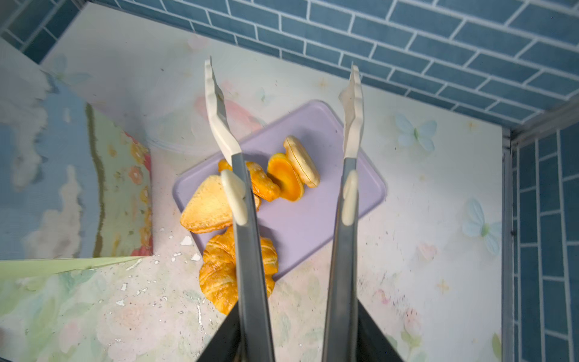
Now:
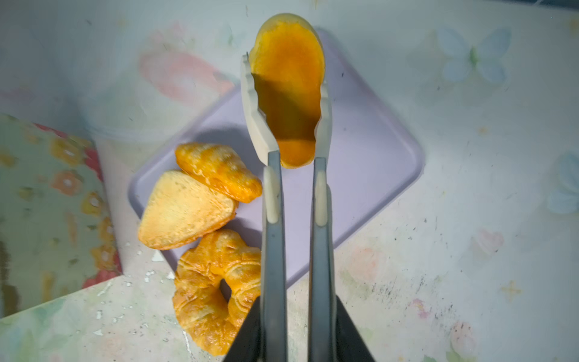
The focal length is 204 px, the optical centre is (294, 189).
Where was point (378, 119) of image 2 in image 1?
[357, 162]
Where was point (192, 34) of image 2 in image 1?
[237, 90]
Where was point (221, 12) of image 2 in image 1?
[259, 80]
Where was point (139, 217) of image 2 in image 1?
[180, 207]
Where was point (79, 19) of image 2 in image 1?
[157, 67]
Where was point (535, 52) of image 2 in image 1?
[450, 136]
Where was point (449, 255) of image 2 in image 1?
[402, 259]
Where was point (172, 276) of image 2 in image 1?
[196, 257]
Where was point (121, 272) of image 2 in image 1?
[152, 252]
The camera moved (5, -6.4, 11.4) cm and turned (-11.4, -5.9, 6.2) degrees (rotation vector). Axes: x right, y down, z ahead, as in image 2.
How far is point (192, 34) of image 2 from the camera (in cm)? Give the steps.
Same point in image 1: (237, 90)
Lens distortion: small, but non-square pixels can throw off triangulation
Depth by eye ≈ 33.2 cm
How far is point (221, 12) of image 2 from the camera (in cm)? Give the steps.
Same point in image 1: (259, 80)
Lens distortion: small, but non-square pixels can throw off triangulation
Depth by eye ≈ 33.1 cm
